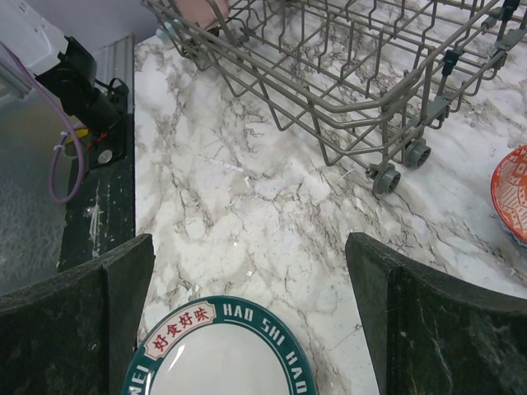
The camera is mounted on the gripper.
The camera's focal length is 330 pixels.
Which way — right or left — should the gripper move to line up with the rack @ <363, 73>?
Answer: right
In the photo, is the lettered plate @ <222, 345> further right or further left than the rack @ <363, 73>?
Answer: left
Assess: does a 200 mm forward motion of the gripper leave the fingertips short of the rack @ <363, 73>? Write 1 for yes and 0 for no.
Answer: 1
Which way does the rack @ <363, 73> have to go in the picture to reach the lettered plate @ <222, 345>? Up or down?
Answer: down
